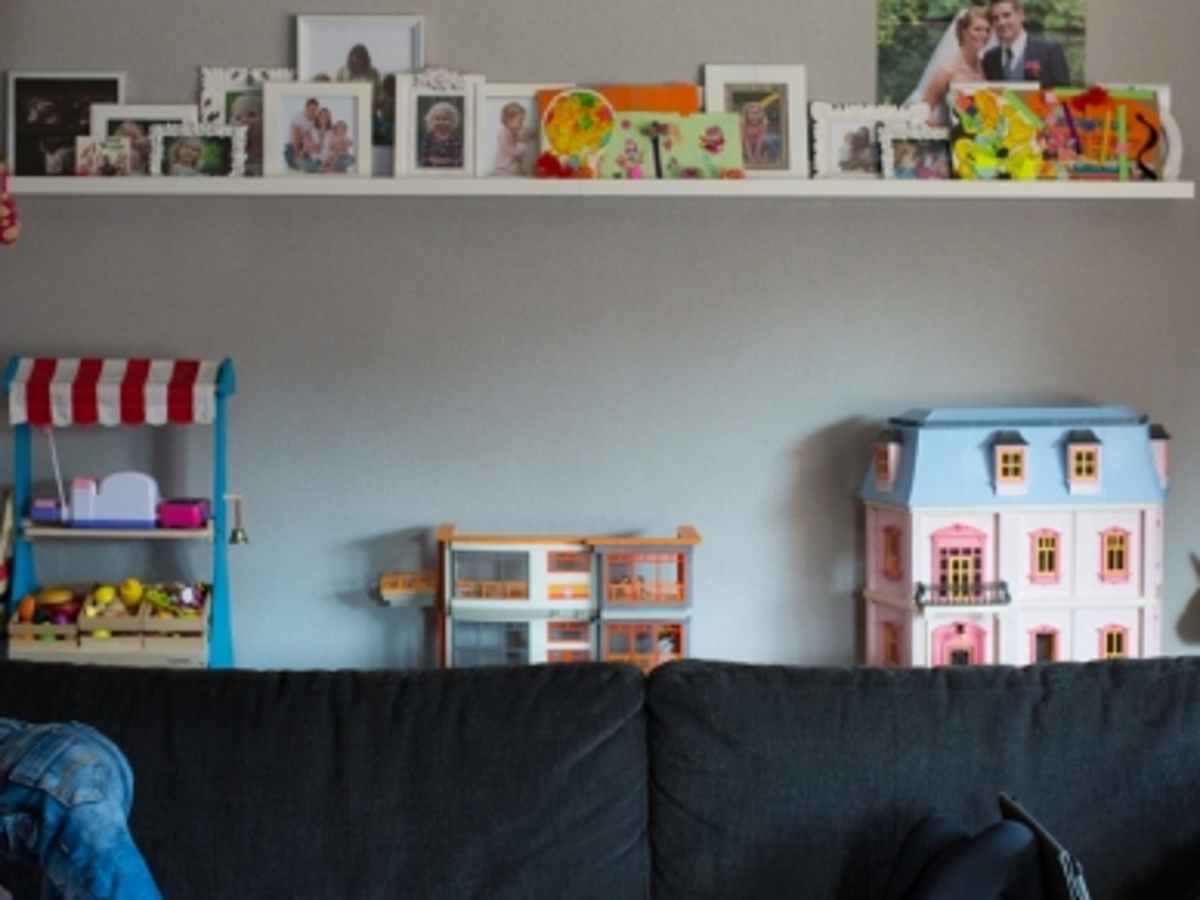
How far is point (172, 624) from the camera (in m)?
3.879
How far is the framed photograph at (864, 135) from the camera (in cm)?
405.9
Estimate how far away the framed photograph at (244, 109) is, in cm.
400.4
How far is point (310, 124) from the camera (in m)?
3.990
